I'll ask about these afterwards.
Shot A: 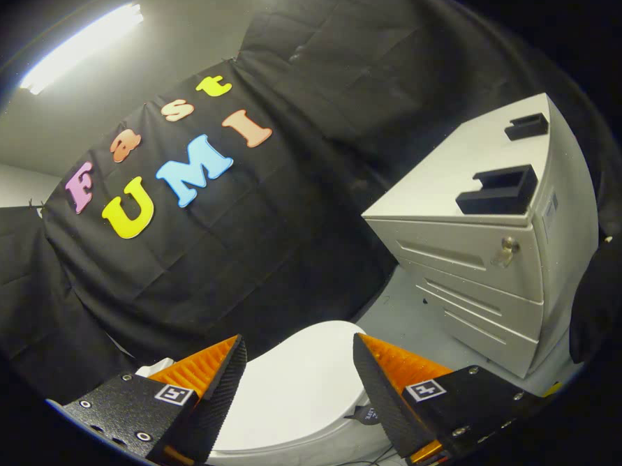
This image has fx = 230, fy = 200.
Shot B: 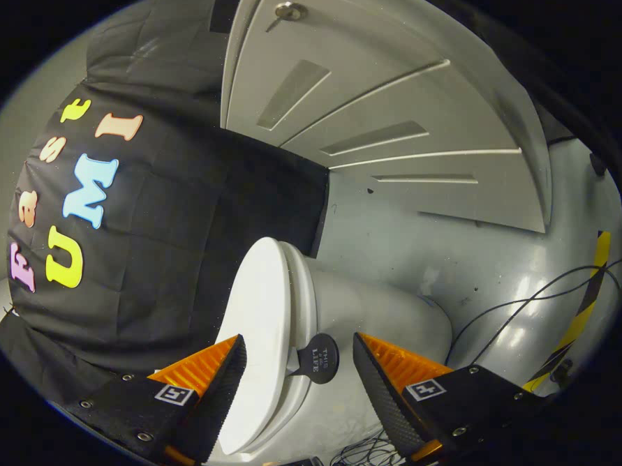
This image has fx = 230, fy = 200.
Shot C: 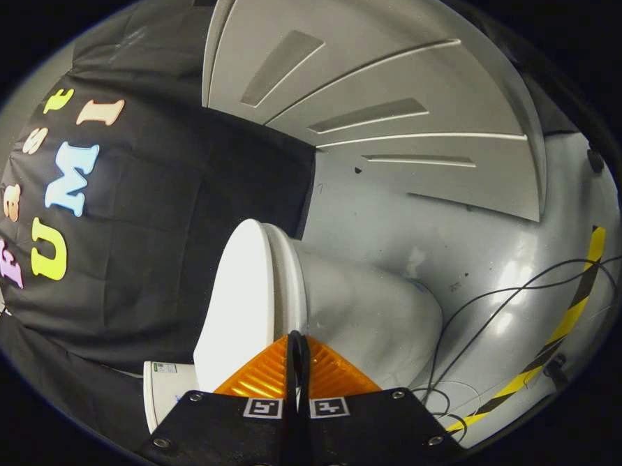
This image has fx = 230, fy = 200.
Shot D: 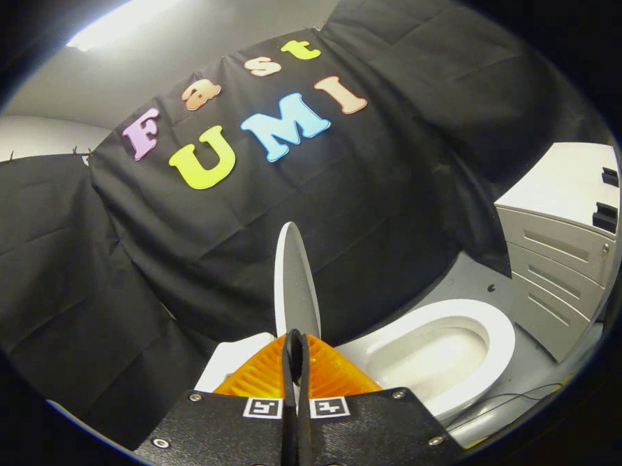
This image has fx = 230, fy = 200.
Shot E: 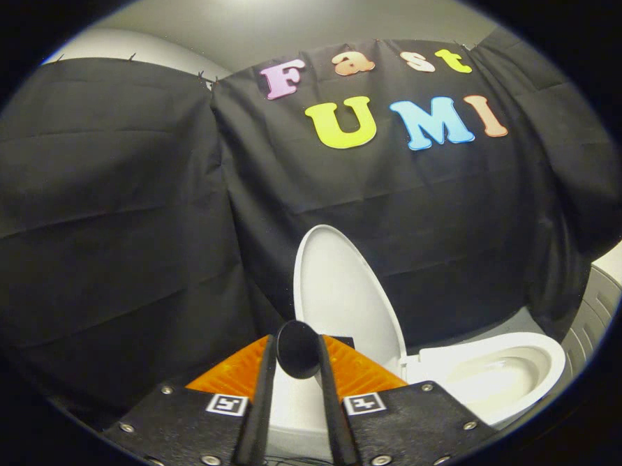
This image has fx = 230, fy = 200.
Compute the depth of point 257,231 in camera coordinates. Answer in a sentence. From where the picture was taken, point 257,231 is about 37.8 in away.
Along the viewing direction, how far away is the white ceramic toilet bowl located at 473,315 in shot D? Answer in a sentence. The picture puts the white ceramic toilet bowl located at 473,315 in shot D at a depth of 14.5 in.
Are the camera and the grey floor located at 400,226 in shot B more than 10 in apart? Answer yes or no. Yes
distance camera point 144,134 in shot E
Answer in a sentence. From the lens, point 144,134 in shot E is about 23.8 in away.
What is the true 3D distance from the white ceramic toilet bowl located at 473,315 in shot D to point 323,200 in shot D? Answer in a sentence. distance from the white ceramic toilet bowl located at 473,315 in shot D to point 323,200 in shot D is roughly 32.8 in
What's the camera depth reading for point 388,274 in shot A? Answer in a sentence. The distance from the camera to point 388,274 in shot A is 53.9 in.
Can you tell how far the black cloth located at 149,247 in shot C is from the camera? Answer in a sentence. The estimated depth of the black cloth located at 149,247 in shot C from the camera is 32.9 in.
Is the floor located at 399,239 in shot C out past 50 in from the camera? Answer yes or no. No
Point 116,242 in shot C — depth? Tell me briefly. Point 116,242 in shot C sits 29.4 in from the camera.
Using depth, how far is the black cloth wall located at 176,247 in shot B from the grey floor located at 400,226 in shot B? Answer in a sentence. In the real scene, the black cloth wall located at 176,247 in shot B and the grey floor located at 400,226 in shot B are separated by 37.1 in, point to point.
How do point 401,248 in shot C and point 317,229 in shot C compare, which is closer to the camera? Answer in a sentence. From the camera's viewpoint, the closer of point 401,248 in shot C and point 317,229 in shot C is point 401,248 in shot C.
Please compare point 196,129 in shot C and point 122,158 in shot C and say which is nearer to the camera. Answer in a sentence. Of the two, point 196,129 in shot C and point 122,158 in shot C, the one nearest the camera is point 122,158 in shot C.
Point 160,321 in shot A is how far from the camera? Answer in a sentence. Looking through the camera, point 160,321 in shot A is about 35.2 in away.
